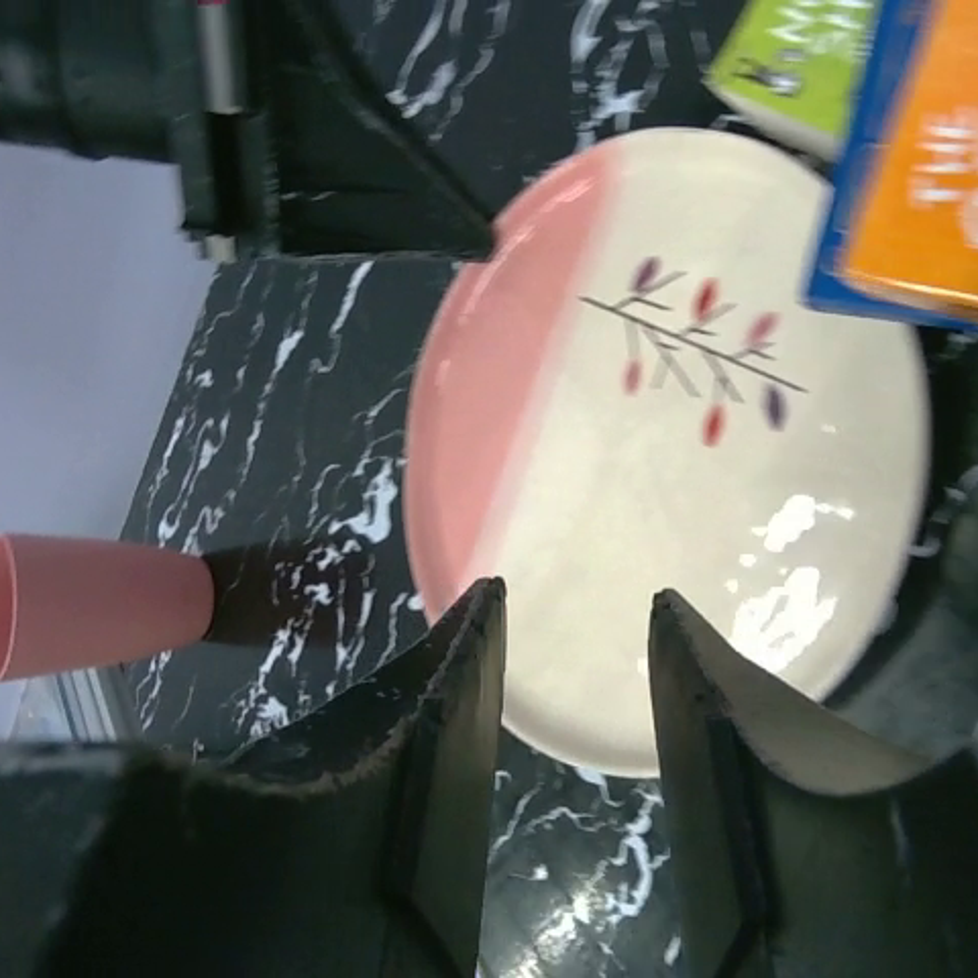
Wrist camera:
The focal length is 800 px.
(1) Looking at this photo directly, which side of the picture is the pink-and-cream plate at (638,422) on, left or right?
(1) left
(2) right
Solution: 2
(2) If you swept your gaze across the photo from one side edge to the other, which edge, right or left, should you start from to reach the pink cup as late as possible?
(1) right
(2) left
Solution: 1
